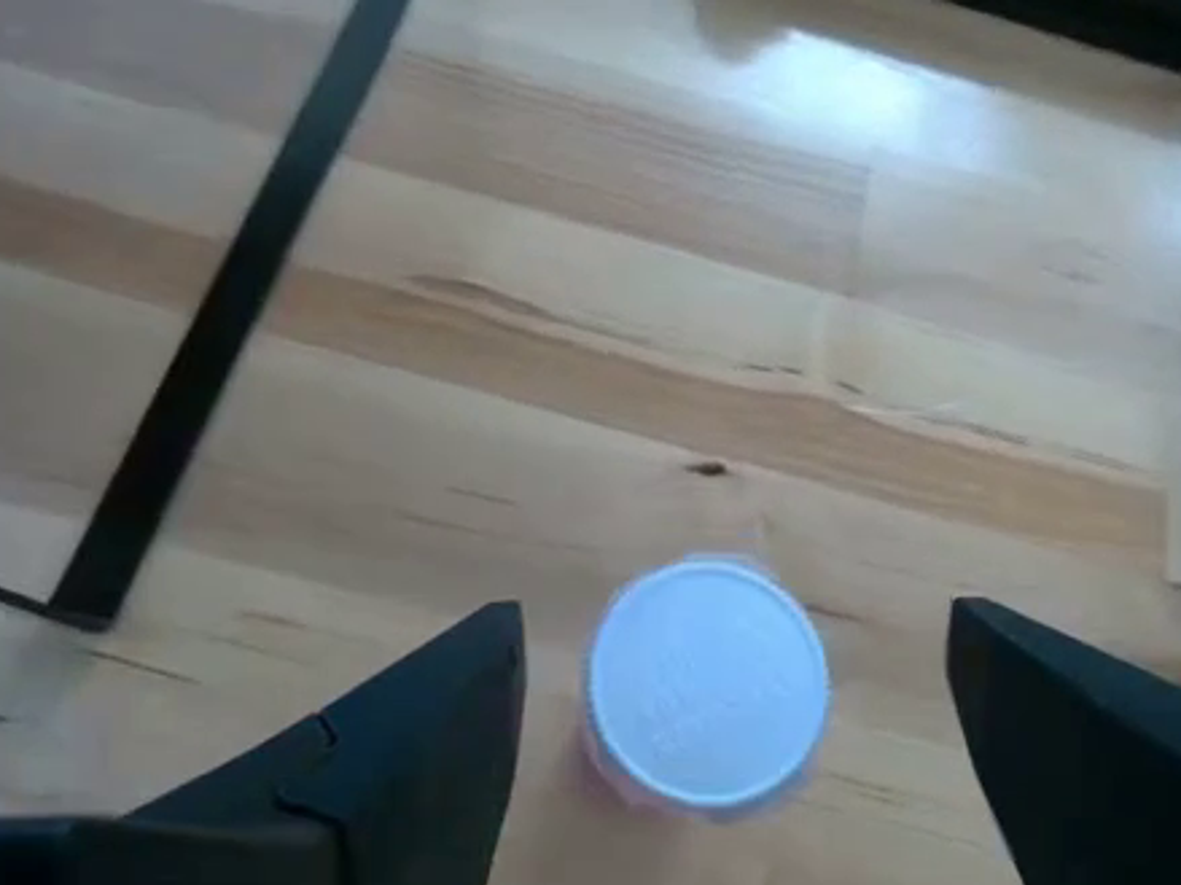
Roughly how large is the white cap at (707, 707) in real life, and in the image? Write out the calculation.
Physical span ≈ 2.8 cm
Endpoints: (707, 555), (707, 813)
Apparent span = 813 - 555 = 258 px
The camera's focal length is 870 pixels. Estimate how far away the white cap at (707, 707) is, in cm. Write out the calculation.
Depth = focal length * physical span / apparent span = 870 * 2.8 / 258 = 9.4 cm
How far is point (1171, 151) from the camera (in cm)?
22.6
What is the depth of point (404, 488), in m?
0.17
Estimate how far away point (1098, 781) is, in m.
0.07
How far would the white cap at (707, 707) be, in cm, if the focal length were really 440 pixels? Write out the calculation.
Depth = focal length * physical span / apparent span = 440 * 2.8 / 258 = 4.8 cm
